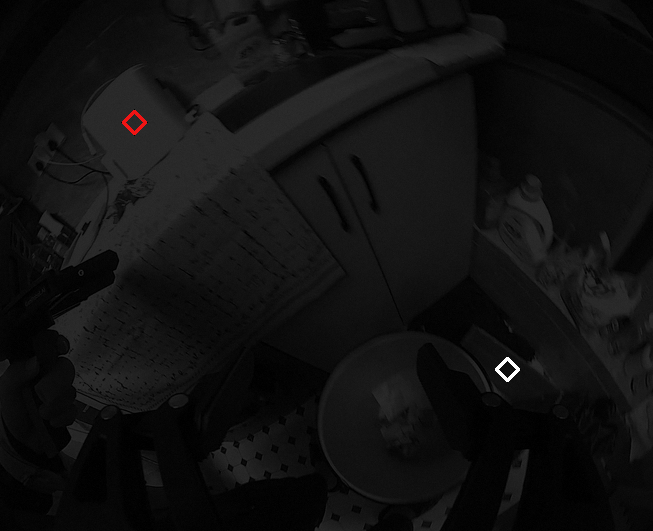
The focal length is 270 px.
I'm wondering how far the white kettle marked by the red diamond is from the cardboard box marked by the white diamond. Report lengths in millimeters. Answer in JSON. {"estimate_mm": 1089}
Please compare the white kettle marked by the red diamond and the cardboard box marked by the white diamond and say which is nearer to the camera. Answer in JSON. {"estimate": "white kettle"}
